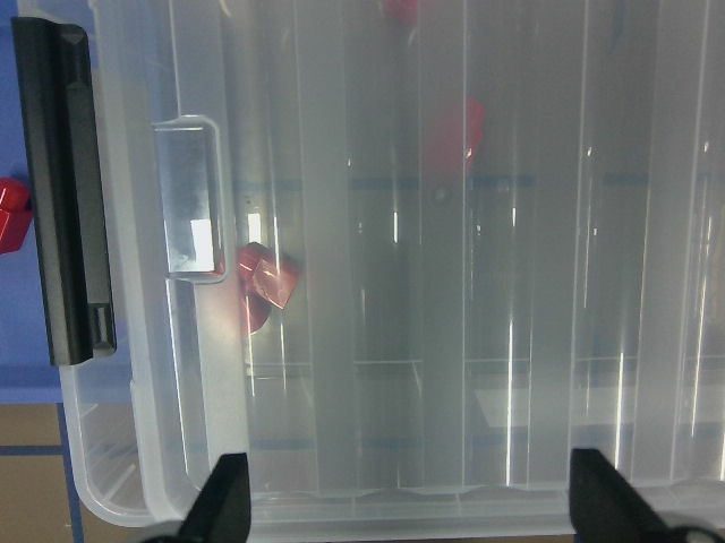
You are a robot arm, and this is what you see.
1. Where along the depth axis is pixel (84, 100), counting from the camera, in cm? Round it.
27 cm.
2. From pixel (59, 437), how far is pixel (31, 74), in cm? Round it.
35 cm.
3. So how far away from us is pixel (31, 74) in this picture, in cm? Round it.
26 cm.
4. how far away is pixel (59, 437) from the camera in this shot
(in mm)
483 mm.
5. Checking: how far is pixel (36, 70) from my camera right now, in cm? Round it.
26 cm.
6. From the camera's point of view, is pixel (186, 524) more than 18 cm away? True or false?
False.
